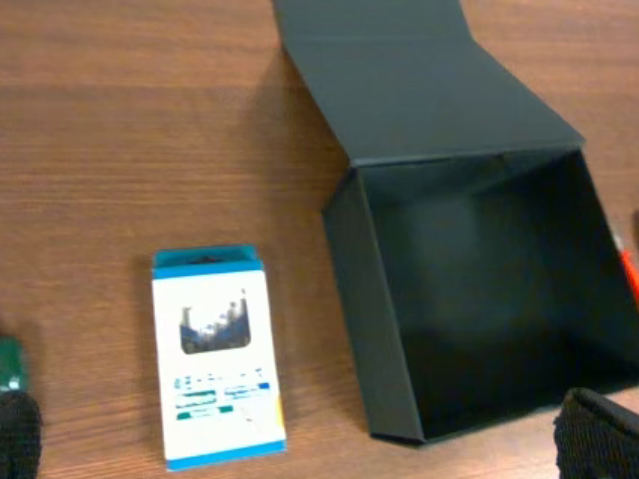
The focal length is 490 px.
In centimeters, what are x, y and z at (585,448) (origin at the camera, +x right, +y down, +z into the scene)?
(4.5, 3.5, 8.1)

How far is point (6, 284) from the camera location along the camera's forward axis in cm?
32.6

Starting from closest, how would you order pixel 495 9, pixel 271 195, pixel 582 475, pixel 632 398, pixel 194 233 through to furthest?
1. pixel 582 475
2. pixel 194 233
3. pixel 271 195
4. pixel 632 398
5. pixel 495 9

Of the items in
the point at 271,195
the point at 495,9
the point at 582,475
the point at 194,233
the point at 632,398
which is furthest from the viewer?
the point at 495,9

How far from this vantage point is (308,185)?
40.5 centimetres

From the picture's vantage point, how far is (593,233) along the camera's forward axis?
0.387 m

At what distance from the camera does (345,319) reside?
0.375 meters

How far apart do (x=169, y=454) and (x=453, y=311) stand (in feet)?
0.787

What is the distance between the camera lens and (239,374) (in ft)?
1.070

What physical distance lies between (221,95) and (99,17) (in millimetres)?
121

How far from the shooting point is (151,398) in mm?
327

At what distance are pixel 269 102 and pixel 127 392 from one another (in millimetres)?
256

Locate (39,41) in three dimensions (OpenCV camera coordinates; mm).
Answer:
(-224, -159, 386)

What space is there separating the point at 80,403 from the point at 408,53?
400mm

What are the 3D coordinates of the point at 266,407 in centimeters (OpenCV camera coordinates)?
(-3.5, 11.3, 32.4)

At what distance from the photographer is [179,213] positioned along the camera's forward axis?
14.62 inches

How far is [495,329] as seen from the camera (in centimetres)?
40.6

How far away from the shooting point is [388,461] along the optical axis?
1.158 ft

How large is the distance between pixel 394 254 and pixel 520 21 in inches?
12.49

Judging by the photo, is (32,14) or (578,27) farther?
(578,27)

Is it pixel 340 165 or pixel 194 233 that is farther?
pixel 340 165

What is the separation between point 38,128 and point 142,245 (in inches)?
4.75
